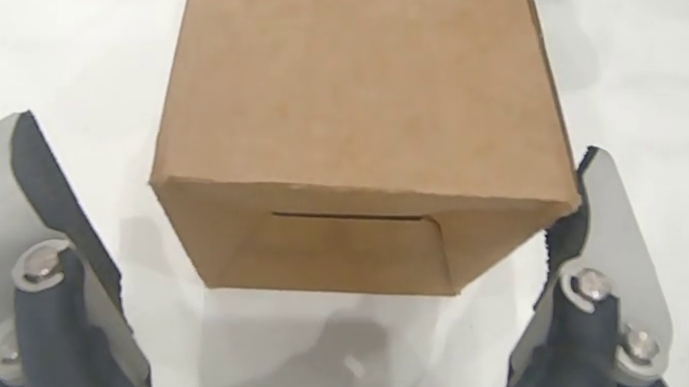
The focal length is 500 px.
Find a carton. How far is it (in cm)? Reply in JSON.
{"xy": [355, 90], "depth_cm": 9.6}
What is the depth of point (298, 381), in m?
0.144
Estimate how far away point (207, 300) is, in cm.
15.4
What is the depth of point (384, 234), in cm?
10.9
